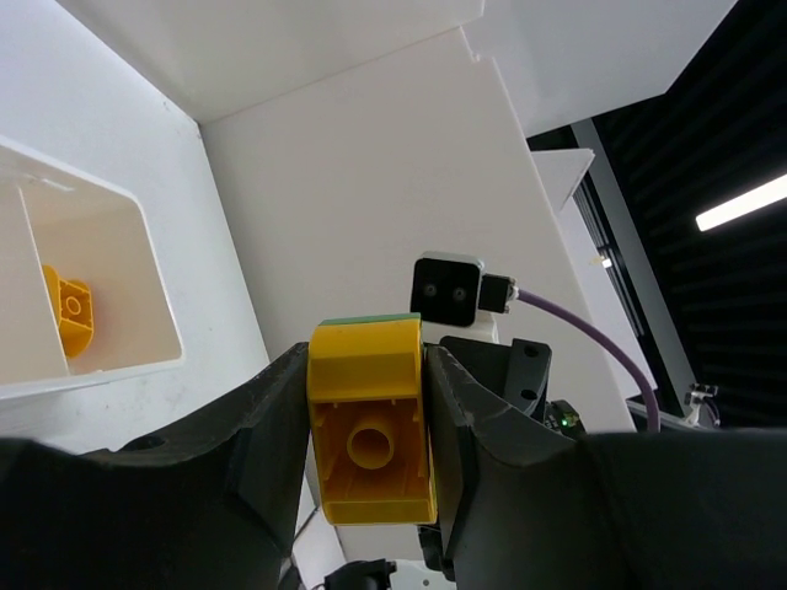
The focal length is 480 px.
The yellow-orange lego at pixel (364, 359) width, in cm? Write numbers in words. three centimetres
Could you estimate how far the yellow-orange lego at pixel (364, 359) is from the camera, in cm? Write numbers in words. thirteen centimetres
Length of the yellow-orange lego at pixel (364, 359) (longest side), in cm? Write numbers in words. six centimetres
